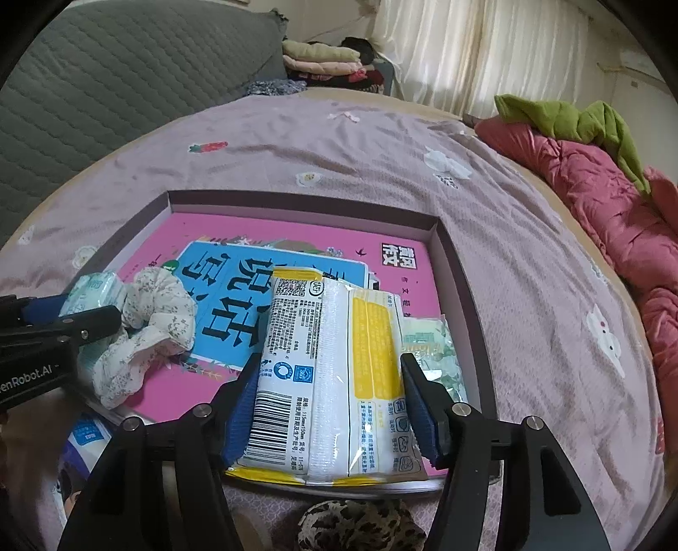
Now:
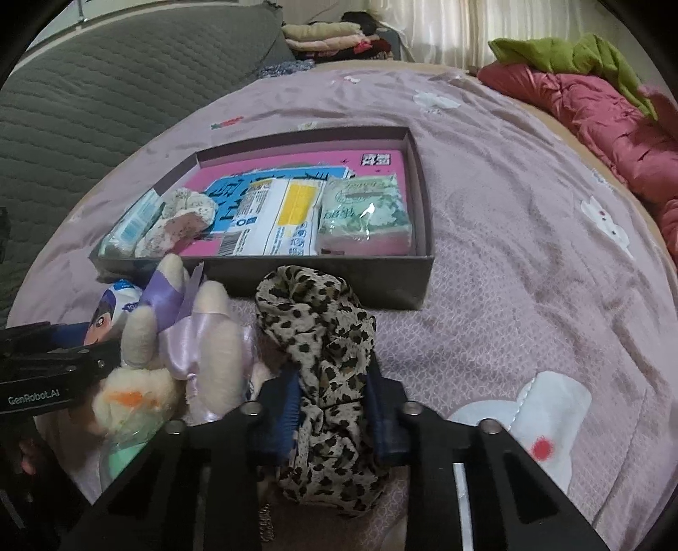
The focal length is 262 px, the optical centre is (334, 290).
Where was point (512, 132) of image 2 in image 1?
[522, 215]
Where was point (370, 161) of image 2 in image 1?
[392, 259]
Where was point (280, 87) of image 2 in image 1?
[272, 112]
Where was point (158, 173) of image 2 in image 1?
[120, 206]
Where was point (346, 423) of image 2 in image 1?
out of view
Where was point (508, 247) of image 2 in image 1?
[533, 398]
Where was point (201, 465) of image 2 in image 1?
on the gripper
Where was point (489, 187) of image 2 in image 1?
[518, 312]
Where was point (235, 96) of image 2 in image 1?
[221, 112]
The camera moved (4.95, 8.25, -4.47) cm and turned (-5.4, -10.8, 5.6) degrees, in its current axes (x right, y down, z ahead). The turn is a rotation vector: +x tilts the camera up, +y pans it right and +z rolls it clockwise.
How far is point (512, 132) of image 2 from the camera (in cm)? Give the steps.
Same point in image 1: (522, 215)
Lens distortion: too large to triangulate
Depth: about 29.9 cm
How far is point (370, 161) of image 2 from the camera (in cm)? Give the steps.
Same point in image 1: (392, 259)
Lens distortion: too large to triangulate
Depth: about 25.2 cm
